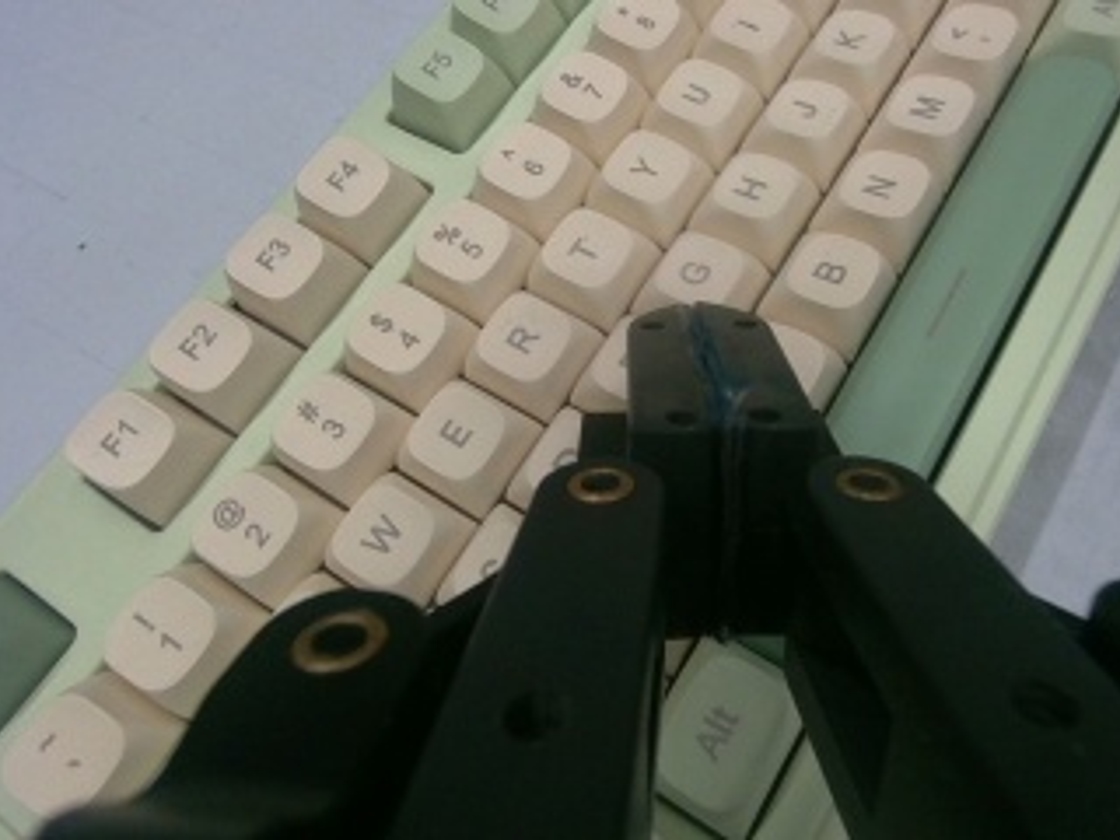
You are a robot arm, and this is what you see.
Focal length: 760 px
**Question:** What's the green space bar @ (978, 246)'s width?
**Answer:** Around 1.7 centimeters.

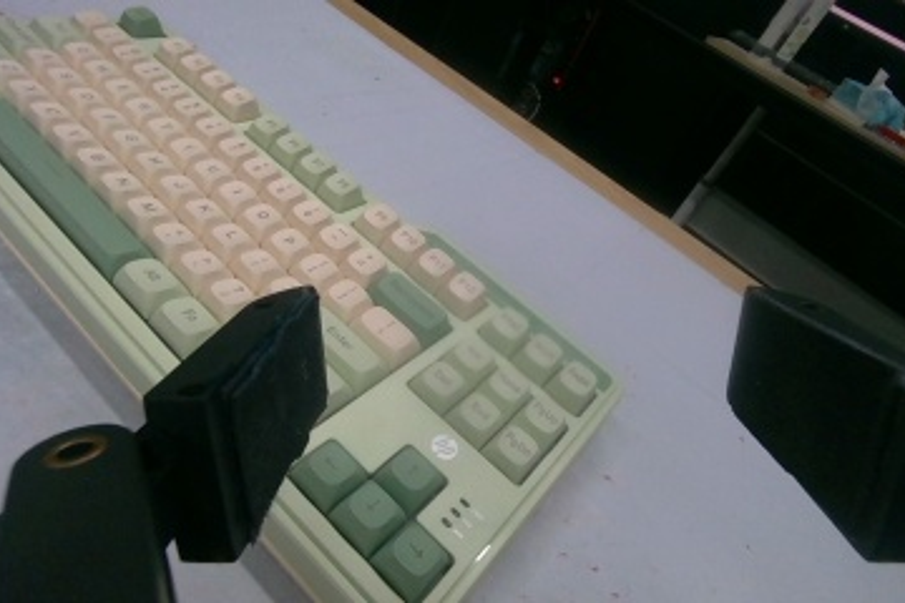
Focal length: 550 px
**Question:** What's the arrow key @ (370, 503)'s width?
**Answer:** Around 1.7 centimeters.

